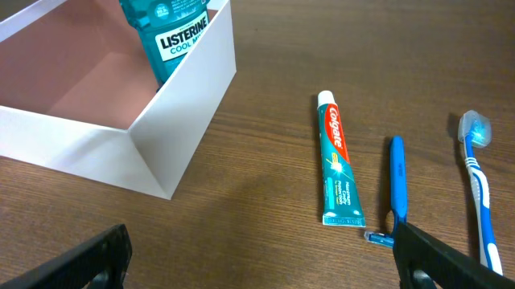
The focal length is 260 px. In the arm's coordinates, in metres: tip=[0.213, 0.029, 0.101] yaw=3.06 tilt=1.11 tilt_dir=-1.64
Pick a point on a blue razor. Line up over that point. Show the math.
Blue razor: pixel (381, 239)
Spot straight below the gripper: below the picture
Offset right in the picture ≈ 0.093 m
Offset up in the picture ≈ 0.036 m
Picture right, in the arm's axes = (cos(yaw), sin(yaw)) = (cos(3.06), sin(3.06)) = (-0.997, 0.082)
Picture up, in the arm's axes = (-sin(yaw), cos(yaw)) = (-0.082, -0.997)
Move = offset right · picture right + offset up · picture up = 0.093 · (-0.997, 0.082) + 0.036 · (-0.082, -0.997) = (-0.096, -0.028) m
Goal = tip + move = (0.213, 0.029) + (-0.096, -0.028) = (0.117, 0.001) m
Length of the move = √((-0.096)² + (-0.028)²) = 0.100 m
Already lined up (within 0.02 m)? 0.100 ≥ 0.02, so no
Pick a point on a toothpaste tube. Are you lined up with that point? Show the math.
Toothpaste tube: pixel (342, 207)
Spot straight below the gripper: below the picture
Offset right in the picture ≈ 0.068 m
Offset up in the picture ≈ 0.061 m
Picture right, in the arm's axes = (cos(yaw), sin(yaw)) = (cos(3.06), sin(3.06)) = (-0.997, 0.082)
Picture up, in the arm's axes = (-sin(yaw), cos(yaw)) = (-0.082, -0.997)
Move = offset right · picture right + offset up · picture up = 0.068 · (-0.997, 0.082) + 0.061 · (-0.082, -0.997) = (-0.073, -0.055) m
Goal = tip + move = (0.213, 0.029) + (-0.073, -0.055) = (0.140, -0.026) m
Length of the move = √((-0.073)² + (-0.055)²) = 0.091 m
Lined up (within 0.02 m)? 0.091 ≥ 0.02, so no
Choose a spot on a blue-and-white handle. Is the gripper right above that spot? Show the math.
Blue-and-white handle: pixel (488, 253)
Spot straight below the gripper: below the picture
Offset right in the picture ≈ 0.166 m
Offset up in the picture ≈ 0.026 m
Picture right, in the arm's axes = (cos(yaw), sin(yaw)) = (cos(3.06), sin(3.06)) = (-0.997, 0.082)
Picture up, in the arm's axes = (-sin(yaw), cos(yaw)) = (-0.082, -0.997)
Move = offset right · picture right + offset up · picture up = 0.166 · (-0.997, 0.082) + 0.026 · (-0.082, -0.997) = (-0.168, -0.012) m
Goal = tip + move = (0.213, 0.029) + (-0.168, -0.012) = (0.045, 0.017) m
Length of the move = √((-0.168)² + (-0.012)²) = 0.168 m
Lined up (within 0.02 m)? 0.168 ≥ 0.02, so no
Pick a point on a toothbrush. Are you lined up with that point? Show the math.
Toothbrush: pixel (475, 131)
Spot straight below the gripper: below the picture
Offset right in the picture ≈ 0.211 m
Offset up in the picture ≈ 0.138 m
Picture right, in the arm's axes = (cos(yaw), sin(yaw)) = (cos(3.06), sin(3.06)) = (-0.997, 0.082)
Picture up, in the arm's axes = (-sin(yaw), cos(yaw)) = (-0.082, -0.997)
Move = offset right · picture right + offset up · picture up = 0.211 · (-0.997, 0.082) + 0.138 · (-0.082, -0.997) = (-0.222, -0.120) m
Goal = tip + move = (0.213, 0.029) + (-0.222, -0.120) = (-0.009, -0.091) m
Length of the move = √((-0.222)² + (-0.120)²) = 0.252 m
Lined up (within 0.02 m)? 0.252 ≥ 0.02, so no
